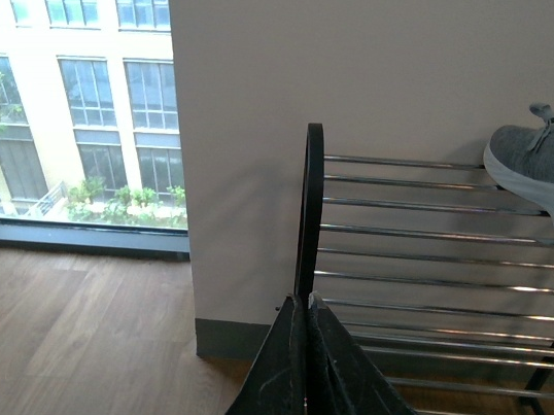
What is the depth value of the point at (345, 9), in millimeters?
approx. 485 mm
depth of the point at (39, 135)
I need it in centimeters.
approx. 105 cm
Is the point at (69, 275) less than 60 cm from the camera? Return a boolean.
false
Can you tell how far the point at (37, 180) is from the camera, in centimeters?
approx. 113 cm
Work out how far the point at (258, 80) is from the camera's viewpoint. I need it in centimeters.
approx. 53 cm
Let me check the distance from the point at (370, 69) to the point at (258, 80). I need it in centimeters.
approx. 14 cm
